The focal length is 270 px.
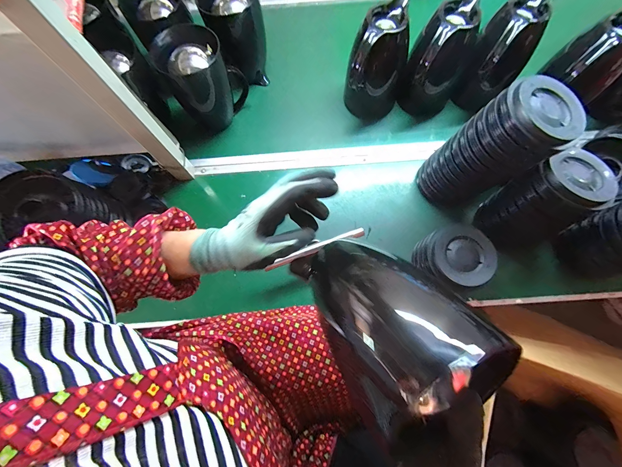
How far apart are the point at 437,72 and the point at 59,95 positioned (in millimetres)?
709

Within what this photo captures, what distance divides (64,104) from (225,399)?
559 millimetres

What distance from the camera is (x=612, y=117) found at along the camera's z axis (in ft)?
2.118

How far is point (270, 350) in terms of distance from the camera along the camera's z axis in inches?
16.47

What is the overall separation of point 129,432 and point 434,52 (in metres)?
0.673

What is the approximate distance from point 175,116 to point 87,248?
1.705ft

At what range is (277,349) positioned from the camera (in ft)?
1.374

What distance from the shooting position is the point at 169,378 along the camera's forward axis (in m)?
0.221

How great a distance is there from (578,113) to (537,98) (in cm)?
5.8

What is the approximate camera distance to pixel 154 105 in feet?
2.094

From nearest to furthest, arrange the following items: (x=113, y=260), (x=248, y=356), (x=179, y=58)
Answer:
(x=113, y=260)
(x=248, y=356)
(x=179, y=58)

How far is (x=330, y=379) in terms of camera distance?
0.387 m

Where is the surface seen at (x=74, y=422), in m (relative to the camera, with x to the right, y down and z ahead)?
(-0.147, 0.118, 0.167)

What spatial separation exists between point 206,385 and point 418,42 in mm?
704

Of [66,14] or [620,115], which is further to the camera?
[620,115]

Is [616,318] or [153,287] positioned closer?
[153,287]

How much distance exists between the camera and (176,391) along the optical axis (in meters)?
0.221

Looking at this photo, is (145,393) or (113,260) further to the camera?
(113,260)

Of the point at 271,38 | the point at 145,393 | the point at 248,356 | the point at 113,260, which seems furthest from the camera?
the point at 271,38

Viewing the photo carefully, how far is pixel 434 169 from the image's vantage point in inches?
22.63

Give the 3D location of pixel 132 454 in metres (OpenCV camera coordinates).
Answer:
(-0.123, 0.153, 0.184)

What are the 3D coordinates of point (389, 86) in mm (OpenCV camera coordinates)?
(180, -335, 610)

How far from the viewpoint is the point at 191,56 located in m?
0.543
